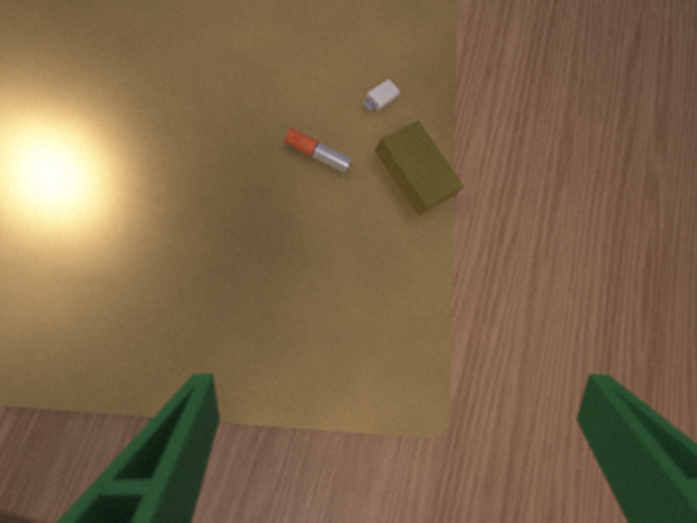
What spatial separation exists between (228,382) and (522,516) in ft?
0.623

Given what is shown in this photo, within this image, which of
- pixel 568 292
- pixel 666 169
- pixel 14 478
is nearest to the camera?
pixel 14 478

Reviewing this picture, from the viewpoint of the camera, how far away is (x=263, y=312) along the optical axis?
0.287m

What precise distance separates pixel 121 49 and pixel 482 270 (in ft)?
0.894

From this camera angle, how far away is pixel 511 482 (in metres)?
0.294

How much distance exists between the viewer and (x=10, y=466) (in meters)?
0.240

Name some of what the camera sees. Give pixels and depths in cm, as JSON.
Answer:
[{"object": "block", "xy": [418, 168], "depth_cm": 31.8}, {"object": "plug", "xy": [380, 96], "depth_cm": 33.9}, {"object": "battery", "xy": [317, 150], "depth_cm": 31.2}]

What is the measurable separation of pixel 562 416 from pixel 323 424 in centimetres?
15.6

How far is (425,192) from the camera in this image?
0.314 meters

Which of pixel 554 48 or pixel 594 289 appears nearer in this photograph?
pixel 594 289

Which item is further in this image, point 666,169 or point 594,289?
point 666,169

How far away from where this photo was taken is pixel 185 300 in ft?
0.913

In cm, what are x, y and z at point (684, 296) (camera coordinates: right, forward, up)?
(24.7, 36.2, -2.6)

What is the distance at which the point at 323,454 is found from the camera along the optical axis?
0.274m

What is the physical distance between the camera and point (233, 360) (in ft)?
0.904

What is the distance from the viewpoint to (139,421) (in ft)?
0.846

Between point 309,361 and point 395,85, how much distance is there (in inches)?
8.03

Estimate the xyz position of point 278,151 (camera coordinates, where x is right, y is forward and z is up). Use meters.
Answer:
(-0.045, 0.317, 0.071)
